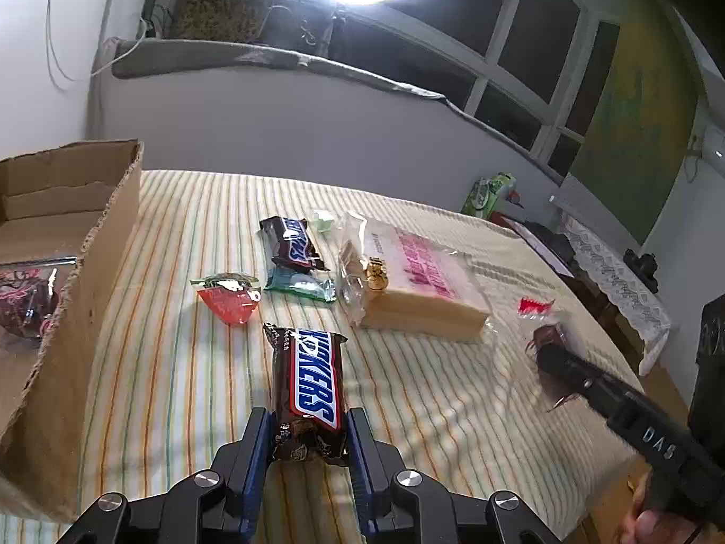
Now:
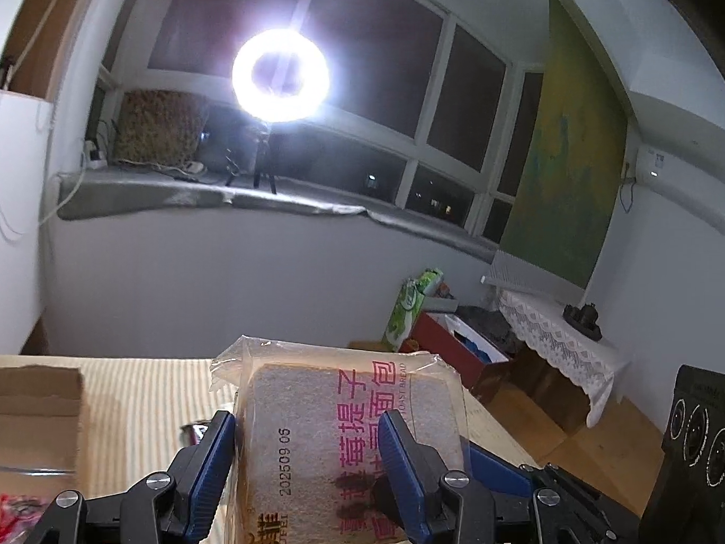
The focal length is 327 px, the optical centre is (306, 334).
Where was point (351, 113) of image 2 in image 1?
[423, 22]
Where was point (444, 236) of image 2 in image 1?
[518, 146]
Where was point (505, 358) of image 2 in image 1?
[573, 275]
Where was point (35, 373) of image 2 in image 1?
[77, 153]
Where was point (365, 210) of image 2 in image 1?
[444, 98]
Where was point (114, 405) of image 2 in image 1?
[171, 202]
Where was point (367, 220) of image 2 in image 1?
[446, 108]
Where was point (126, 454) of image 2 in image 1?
[183, 244]
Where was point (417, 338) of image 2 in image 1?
hidden
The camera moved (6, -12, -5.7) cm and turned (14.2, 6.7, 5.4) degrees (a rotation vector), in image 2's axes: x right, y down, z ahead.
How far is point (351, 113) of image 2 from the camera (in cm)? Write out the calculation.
In image 1: (423, 22)
Lens distortion: too large to triangulate
Depth by eye ~ 134.4 cm
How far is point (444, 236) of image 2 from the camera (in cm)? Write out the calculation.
In image 1: (518, 146)
Lens distortion: too large to triangulate
Depth by eye ~ 103.4 cm
